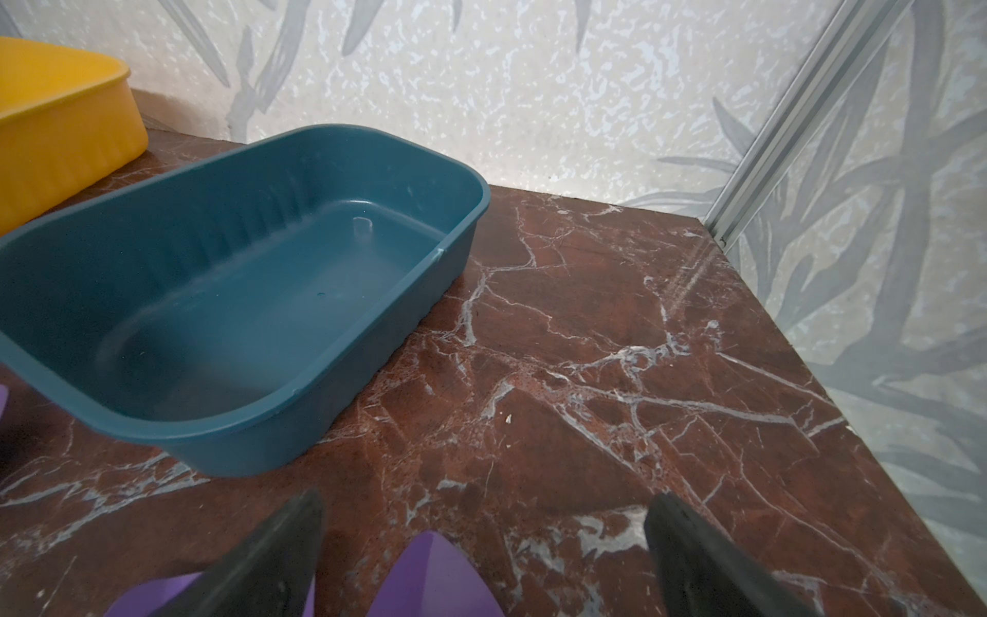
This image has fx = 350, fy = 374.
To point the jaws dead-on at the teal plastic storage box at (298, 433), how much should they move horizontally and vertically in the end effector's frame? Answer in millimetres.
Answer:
left: 82 / down: 26
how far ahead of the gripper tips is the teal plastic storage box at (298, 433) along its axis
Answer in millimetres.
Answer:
51
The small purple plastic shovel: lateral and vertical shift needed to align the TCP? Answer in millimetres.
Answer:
left: 22 / down: 70
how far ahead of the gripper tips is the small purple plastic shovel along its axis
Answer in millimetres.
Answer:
20
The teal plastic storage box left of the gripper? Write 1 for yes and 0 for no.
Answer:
1
